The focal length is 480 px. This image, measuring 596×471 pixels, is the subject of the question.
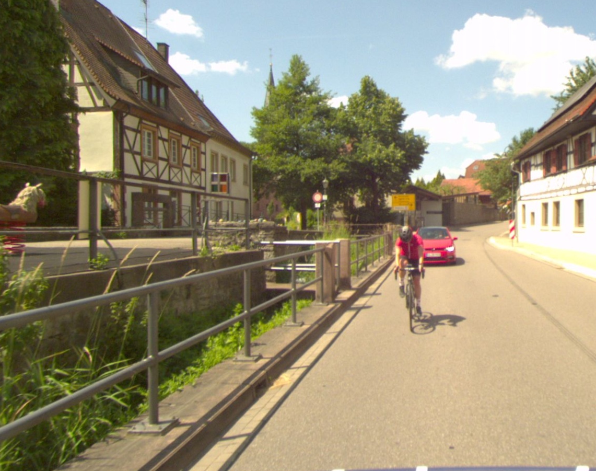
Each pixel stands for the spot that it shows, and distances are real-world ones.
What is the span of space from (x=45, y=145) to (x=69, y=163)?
0.85 metres

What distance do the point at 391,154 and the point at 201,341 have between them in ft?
120

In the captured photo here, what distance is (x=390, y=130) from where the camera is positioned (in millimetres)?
42899

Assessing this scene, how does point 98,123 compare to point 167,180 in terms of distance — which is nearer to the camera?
point 98,123

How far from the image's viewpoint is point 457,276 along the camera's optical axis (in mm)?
14156

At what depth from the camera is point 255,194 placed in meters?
39.6

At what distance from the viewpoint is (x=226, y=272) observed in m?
8.03

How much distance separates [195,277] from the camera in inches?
280

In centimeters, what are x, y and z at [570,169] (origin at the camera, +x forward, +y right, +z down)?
(1890, 1209, -294)

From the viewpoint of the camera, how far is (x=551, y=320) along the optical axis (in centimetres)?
719

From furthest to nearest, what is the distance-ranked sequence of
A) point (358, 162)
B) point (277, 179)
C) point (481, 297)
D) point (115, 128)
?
point (358, 162), point (277, 179), point (115, 128), point (481, 297)

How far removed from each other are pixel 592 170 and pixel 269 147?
1114 inches

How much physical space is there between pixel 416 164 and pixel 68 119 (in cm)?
3200

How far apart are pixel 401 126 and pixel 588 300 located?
3688cm

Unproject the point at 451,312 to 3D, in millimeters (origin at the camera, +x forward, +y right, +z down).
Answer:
(8585, 2929, 1458)

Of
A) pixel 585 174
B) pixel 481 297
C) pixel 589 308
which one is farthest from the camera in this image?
pixel 585 174

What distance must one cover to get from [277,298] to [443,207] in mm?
44153

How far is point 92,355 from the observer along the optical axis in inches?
207

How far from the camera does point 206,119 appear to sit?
3403cm

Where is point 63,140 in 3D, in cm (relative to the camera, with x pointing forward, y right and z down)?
(1868, -746, -320)

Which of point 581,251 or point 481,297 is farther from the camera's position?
point 581,251

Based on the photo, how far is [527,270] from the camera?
1467 centimetres

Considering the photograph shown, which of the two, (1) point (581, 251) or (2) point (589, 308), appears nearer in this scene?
(2) point (589, 308)
